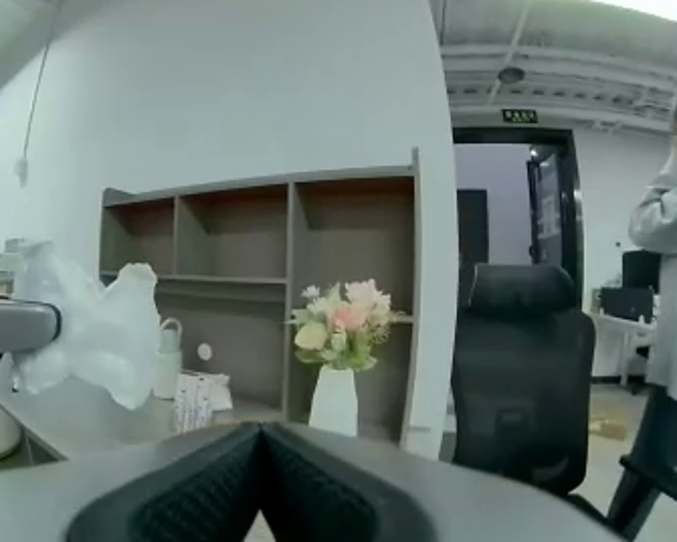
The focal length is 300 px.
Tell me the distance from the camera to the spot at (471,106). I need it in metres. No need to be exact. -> 2.83
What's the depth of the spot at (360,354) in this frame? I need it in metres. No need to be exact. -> 0.43
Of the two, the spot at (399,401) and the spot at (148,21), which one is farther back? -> spot at (148,21)
